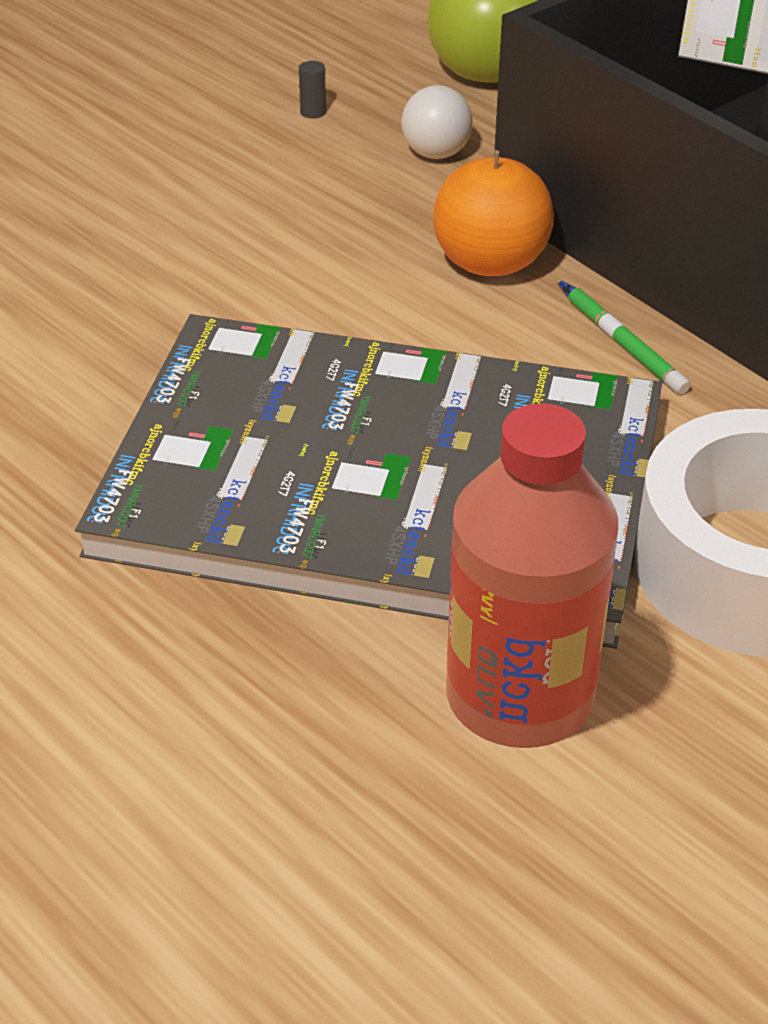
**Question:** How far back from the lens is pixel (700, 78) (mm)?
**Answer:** 1010

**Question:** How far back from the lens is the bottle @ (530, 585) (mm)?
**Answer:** 604

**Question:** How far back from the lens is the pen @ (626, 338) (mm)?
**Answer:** 855

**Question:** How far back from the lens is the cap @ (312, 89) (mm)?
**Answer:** 1020

